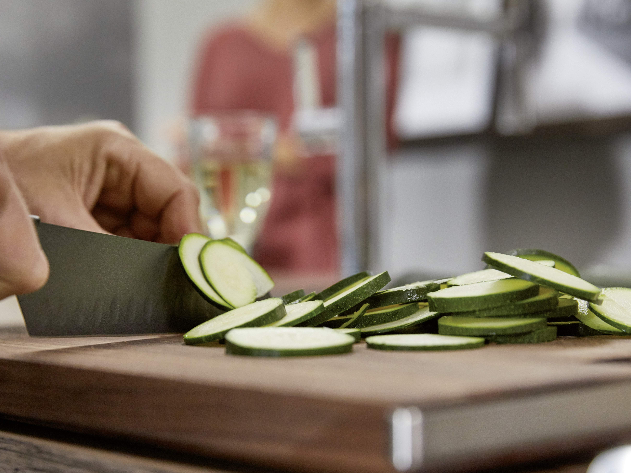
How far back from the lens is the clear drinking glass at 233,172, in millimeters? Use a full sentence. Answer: The clear drinking glass at 233,172 appears at a camera distance of 989 mm.
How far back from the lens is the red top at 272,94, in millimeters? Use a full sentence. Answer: The red top at 272,94 appears at a camera distance of 1846 mm.
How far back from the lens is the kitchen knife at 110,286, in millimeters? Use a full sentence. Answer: The kitchen knife at 110,286 appears at a camera distance of 622 mm.
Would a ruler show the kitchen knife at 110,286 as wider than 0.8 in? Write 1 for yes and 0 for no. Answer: 1
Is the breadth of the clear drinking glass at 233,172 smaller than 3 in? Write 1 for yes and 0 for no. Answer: 1
